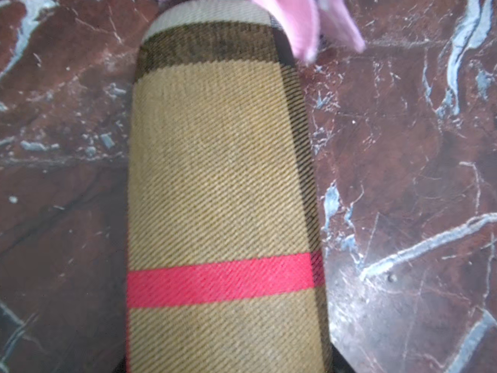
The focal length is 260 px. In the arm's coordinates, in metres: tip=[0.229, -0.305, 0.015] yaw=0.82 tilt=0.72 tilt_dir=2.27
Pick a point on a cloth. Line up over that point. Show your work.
Cloth: at (285, 1)
Spot straight below the gripper: (231, 343)
Gap right in the image ≈ 0.021 m
Gap up in the image ≈ 0.128 m
Image right, in the arm's axes = (cos(yaw), sin(yaw)) = (cos(0.82), sin(0.82)) = (0.682, 0.731)
Image up, in the arm's axes = (-sin(yaw), cos(yaw)) = (-0.731, 0.682)
Move = gap right × image right + gap up × image up = 0.021 × (0.682, 0.731) + 0.128 × (-0.731, 0.682) = (-0.079, 0.103) m
Goal = tip + move = (0.229, -0.305) + (-0.079, 0.103) = (0.150, -0.202) m
Length of the move = √((-0.079)² + 0.103²) = 0.130 m
Lined up before the move (within 0.02 m)? 0.130 ≥ 0.02, so no
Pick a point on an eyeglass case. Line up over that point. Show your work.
Eyeglass case: at (223, 193)
Spot straight below the gripper: (231, 343)
Gap right in the image ≈ -0.006 m
Gap up in the image ≈ 0.044 m
Image right, in the arm's axes = (cos(yaw), sin(yaw)) = (cos(0.82), sin(0.82)) = (0.682, 0.731)
Image up, in the arm's axes = (-sin(yaw), cos(yaw)) = (-0.731, 0.682)
Move = gap right × image right + gap up × image up = -0.006 × (0.682, 0.731) + 0.044 × (-0.731, 0.682) = (-0.036, 0.026) m
Goal = tip + move = (0.229, -0.305) + (-0.036, 0.026) = (0.193, -0.279) m
Length of the move = √((-0.036)² + 0.026²) = 0.044 m
Lined up before the move (within 0.02 m)? 0.044 ≥ 0.02, so no
